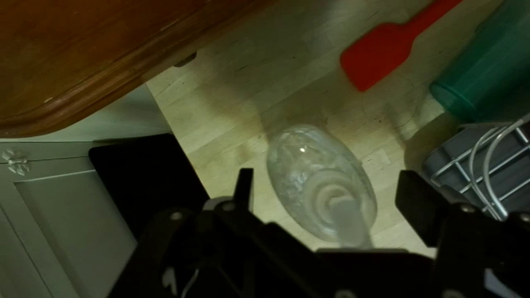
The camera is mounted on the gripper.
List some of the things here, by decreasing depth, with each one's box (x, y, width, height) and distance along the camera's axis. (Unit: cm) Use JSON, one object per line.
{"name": "black flat panel", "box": [89, 134, 120, 105], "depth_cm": 95.4}
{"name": "gray cabinet", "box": [0, 143, 135, 155], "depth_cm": 64.0}
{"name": "red spatula", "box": [340, 0, 122, 91], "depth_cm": 37.5}
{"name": "gray dish rack", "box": [422, 119, 108, 102], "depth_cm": 33.4}
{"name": "green plastic cup", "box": [430, 0, 100, 122], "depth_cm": 31.9}
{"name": "brown wooden board", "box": [0, 0, 271, 138], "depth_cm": 24.6}

